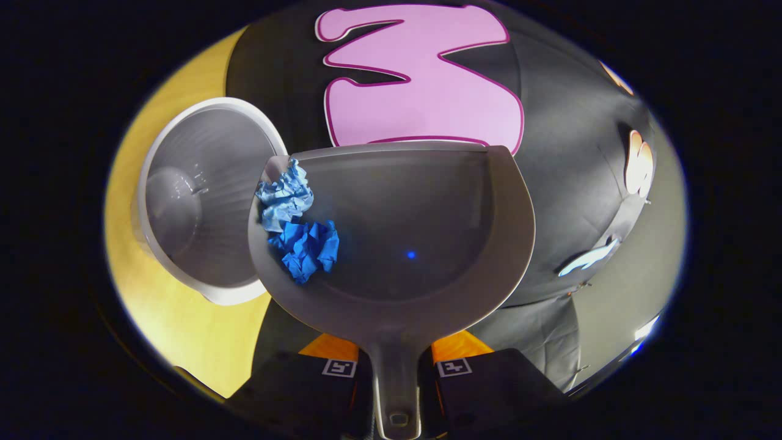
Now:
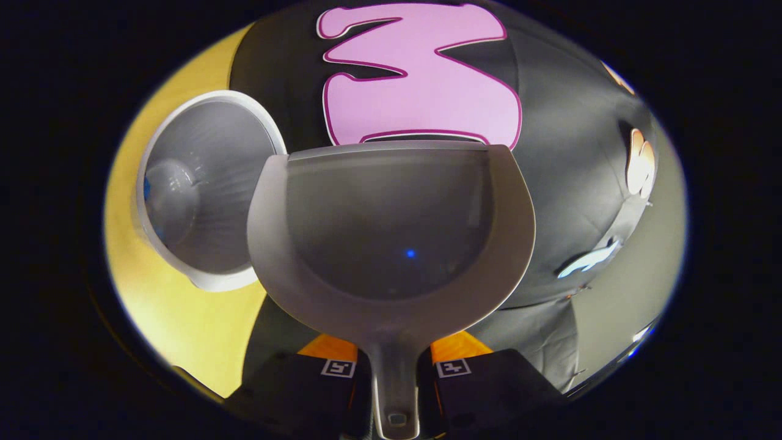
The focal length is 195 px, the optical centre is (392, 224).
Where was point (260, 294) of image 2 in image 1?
[264, 304]
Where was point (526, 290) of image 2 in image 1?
[526, 289]
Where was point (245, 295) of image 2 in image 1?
[250, 306]
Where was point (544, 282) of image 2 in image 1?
[544, 280]
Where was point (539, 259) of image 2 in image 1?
[539, 259]
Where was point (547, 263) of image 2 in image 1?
[547, 262]
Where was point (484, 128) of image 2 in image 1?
[486, 134]
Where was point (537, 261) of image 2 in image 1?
[537, 261]
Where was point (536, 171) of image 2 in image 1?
[537, 174]
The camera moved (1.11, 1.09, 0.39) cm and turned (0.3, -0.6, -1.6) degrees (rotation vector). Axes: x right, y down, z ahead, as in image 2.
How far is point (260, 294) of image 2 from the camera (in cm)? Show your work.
Match in image 1: (264, 304)
Lens distortion: too large to triangulate
Depth by eye ≈ 41.2 cm
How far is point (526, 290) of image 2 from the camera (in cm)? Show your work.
Match in image 1: (526, 289)
Lens distortion: too large to triangulate
Depth by eye ≈ 37.1 cm
